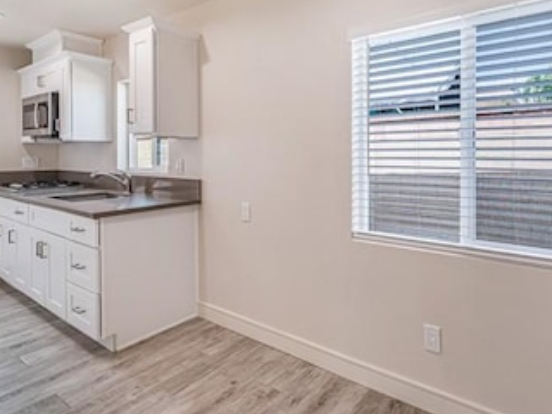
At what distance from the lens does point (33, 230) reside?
3457 millimetres

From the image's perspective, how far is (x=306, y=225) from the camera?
2.26 meters

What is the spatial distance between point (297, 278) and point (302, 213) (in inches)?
16.2

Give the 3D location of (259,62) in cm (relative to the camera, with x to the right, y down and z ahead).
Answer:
(-7, -96, 240)

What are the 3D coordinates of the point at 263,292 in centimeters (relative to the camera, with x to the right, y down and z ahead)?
(-2, 53, 262)

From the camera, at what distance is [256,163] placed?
252 cm

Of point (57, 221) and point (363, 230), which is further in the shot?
point (57, 221)

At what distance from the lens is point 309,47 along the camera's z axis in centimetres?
207

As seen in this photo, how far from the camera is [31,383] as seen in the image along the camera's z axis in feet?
8.28

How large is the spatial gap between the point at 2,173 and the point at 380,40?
14.3 ft

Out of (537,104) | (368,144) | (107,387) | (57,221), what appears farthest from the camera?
(57,221)

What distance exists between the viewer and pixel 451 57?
151 centimetres

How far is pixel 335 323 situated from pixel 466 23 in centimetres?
173

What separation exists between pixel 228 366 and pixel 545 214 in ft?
6.34

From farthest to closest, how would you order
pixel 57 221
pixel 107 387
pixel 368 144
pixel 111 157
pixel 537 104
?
pixel 111 157 > pixel 57 221 > pixel 107 387 > pixel 368 144 > pixel 537 104

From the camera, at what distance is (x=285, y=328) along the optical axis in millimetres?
2506

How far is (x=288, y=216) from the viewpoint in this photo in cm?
236

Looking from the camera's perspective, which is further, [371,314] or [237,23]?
[237,23]

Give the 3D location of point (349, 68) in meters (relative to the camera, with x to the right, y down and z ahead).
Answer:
(0.42, -0.76, 1.88)

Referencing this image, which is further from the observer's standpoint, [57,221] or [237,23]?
[57,221]

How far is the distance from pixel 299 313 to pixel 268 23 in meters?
1.83

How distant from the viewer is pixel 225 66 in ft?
8.76

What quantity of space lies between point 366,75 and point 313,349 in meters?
1.62
